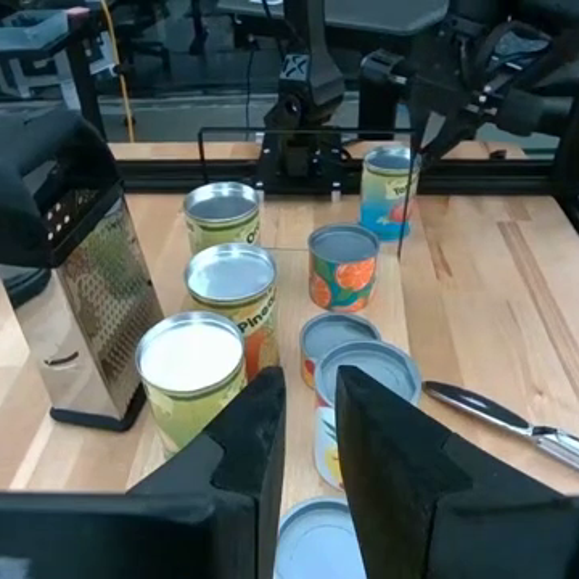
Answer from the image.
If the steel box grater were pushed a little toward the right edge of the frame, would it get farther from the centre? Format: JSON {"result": "no"}
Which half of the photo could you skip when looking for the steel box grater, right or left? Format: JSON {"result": "right"}
